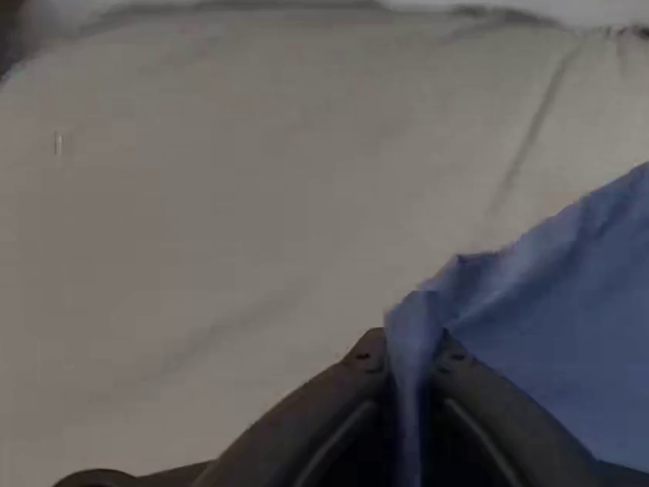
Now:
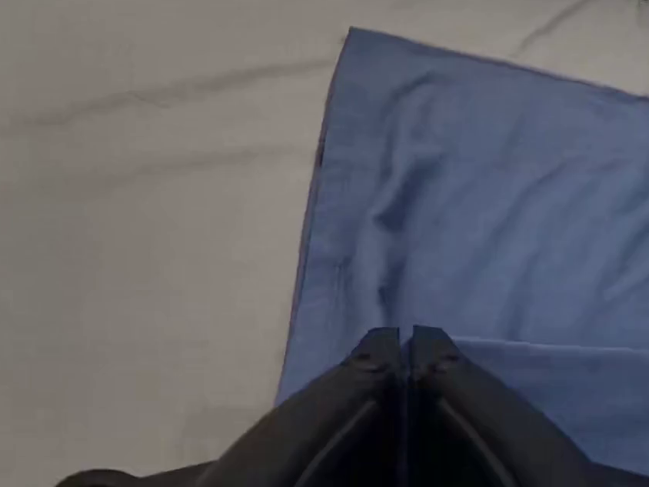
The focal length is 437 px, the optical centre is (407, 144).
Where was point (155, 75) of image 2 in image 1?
[107, 340]
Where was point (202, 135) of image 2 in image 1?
[173, 434]
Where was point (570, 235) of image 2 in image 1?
hidden
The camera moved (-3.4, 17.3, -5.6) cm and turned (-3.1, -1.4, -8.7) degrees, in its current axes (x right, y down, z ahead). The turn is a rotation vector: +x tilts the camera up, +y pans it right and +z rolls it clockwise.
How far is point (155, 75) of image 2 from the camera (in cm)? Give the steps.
In image 1: (107, 340)
Lens distortion: too large to triangulate
Depth ~ 35.8 cm
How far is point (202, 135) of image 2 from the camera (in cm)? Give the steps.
In image 1: (173, 434)
Lens distortion: too large to triangulate
Depth ~ 30.8 cm
